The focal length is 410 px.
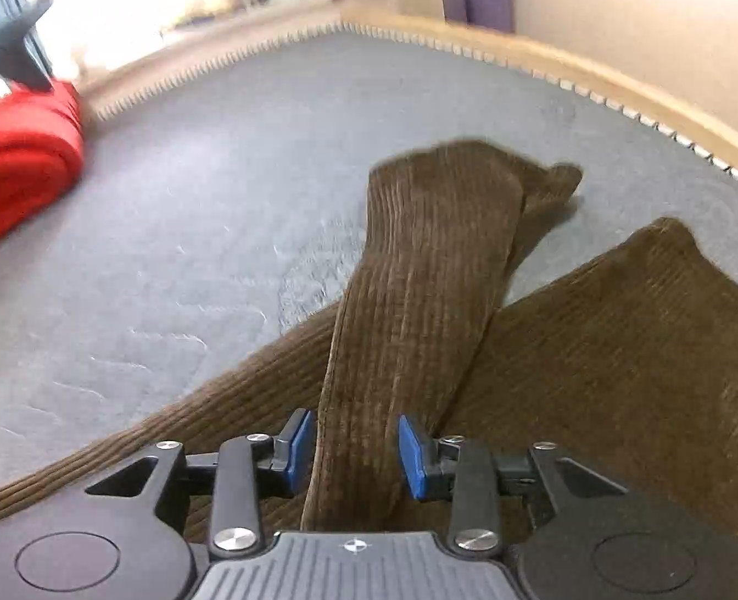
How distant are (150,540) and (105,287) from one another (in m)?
0.497

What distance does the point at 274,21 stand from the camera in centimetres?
114.0

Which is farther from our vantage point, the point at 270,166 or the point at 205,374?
the point at 270,166

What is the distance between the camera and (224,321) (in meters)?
0.371

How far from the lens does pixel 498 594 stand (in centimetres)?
4.4

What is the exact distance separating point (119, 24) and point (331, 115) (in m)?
1.085

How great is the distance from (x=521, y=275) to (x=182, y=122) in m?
0.811

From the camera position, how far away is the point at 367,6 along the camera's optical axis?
1.207 m

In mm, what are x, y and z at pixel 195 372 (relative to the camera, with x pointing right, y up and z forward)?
(-151, -61, 333)

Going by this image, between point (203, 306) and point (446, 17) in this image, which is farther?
point (446, 17)

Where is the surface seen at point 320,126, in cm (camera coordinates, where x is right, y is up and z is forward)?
(-7.7, 28.6, 63.2)

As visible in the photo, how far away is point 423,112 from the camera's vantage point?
0.616 m

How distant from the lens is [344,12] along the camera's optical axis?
47.19 inches

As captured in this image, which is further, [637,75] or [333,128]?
[637,75]

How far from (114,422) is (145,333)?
0.102m

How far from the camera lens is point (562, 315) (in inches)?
10.82

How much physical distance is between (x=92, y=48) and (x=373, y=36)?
0.916m

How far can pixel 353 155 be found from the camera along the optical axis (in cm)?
54.4

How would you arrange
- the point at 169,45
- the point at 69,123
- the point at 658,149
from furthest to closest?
the point at 169,45 > the point at 69,123 > the point at 658,149

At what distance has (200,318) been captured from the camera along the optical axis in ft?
1.238

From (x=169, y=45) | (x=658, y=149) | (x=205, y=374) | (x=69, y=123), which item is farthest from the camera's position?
(x=169, y=45)

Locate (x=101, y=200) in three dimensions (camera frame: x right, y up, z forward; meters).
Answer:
(-0.482, 0.191, 0.621)

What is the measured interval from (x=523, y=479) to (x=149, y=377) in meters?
0.350
